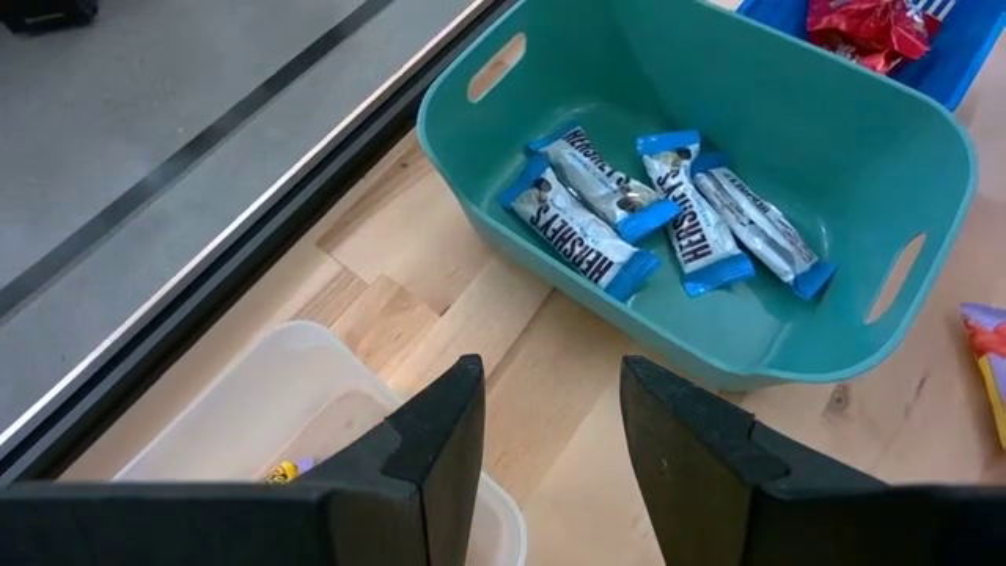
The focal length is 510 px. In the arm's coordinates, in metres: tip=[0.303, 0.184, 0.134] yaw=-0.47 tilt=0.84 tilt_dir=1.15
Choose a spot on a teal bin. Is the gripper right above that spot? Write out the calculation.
Teal bin: at (851, 150)
Going straight down, the gripper lands at: (547, 471)
Gap right in the image ~ 0.146 m
Gap up in the image ~ 0.134 m
Image right, in the arm's axes = (cos(yaw), sin(yaw)) = (cos(-0.47), sin(-0.47)) = (0.892, -0.453)
Image up, in the arm's axes = (-sin(yaw), cos(yaw)) = (0.453, 0.892)
Move = gap right * image right + gap up * image up = 0.146 * (0.892, -0.453) + 0.134 * (0.453, 0.892) = (0.191, 0.053) m
Target = tip + move = (0.303, 0.184) + (0.191, 0.053) = (0.494, 0.237) m
Distance to move = sqrt(0.191**2 + 0.053**2) = 0.198 m
Lined up (within 0.02 m)? 0.198 >= 0.02, so no
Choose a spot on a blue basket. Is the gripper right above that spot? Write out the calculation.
Blue basket: at (940, 73)
Going straight down, the gripper lands at: (547, 471)
Gap right in the image ~ 0.219 m
Gap up in the image ~ 0.198 m
Image right, in the arm's axes = (cos(yaw), sin(yaw)) = (cos(-0.47), sin(-0.47)) = (0.892, -0.453)
Image up, in the arm's axes = (-sin(yaw), cos(yaw)) = (0.453, 0.892)
Move = gap right * image right + gap up * image up = 0.219 * (0.892, -0.453) + 0.198 * (0.453, 0.892) = (0.285, 0.077) m
Target = tip + move = (0.303, 0.184) + (0.285, 0.077) = (0.588, 0.261) m
Distance to move = sqrt(0.285**2 + 0.077**2) = 0.295 m
Lined up (within 0.02 m)? 0.295 >= 0.02, so no
